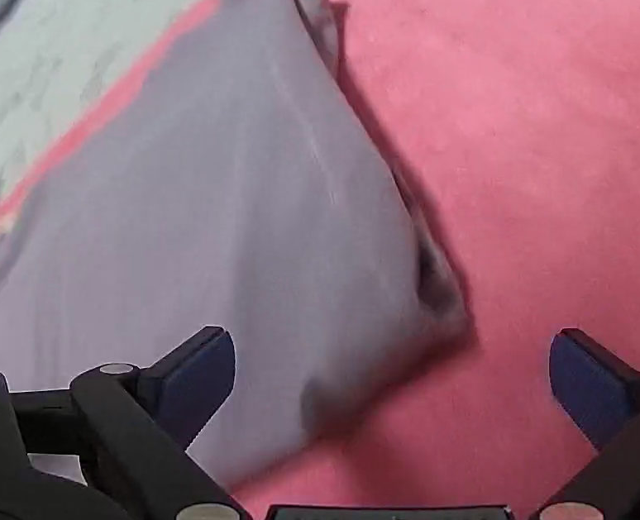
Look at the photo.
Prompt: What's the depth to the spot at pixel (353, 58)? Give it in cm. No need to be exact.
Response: 26 cm

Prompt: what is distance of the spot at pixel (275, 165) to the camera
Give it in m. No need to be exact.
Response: 0.22 m

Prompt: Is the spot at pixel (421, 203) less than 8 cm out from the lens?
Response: no

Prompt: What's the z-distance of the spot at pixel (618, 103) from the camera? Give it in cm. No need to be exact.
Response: 17 cm

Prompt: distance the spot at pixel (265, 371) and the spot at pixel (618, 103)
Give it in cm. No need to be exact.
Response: 14 cm

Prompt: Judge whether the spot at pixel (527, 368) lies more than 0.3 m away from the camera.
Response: no

